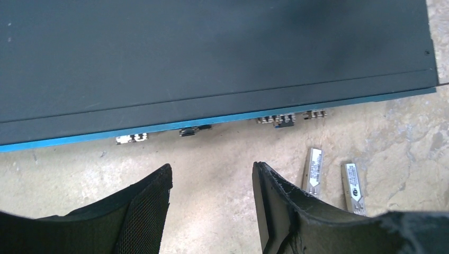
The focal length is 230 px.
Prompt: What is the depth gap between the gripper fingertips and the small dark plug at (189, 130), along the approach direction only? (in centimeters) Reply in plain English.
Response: Along where the gripper points, the separation between its tips and the small dark plug at (189, 130) is 4.0 centimeters.

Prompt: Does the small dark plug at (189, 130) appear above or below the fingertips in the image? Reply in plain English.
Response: In the image, the small dark plug at (189, 130) is above the fingertips.

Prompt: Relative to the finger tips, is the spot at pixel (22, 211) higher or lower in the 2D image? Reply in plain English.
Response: The spot at pixel (22, 211) is lower in the 2D image.

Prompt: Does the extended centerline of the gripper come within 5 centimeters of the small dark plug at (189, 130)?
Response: yes

